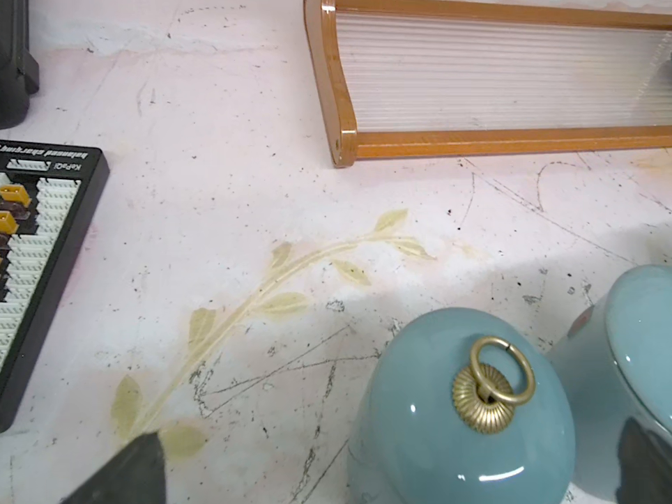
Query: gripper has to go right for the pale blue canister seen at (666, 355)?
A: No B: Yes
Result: B
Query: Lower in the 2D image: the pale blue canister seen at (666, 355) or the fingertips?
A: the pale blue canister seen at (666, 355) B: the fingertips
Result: B
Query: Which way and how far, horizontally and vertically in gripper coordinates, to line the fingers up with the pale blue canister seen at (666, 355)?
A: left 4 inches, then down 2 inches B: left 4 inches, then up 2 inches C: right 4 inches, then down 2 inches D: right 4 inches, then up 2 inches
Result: C
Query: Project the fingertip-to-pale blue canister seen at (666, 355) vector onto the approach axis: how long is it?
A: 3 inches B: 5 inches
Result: A
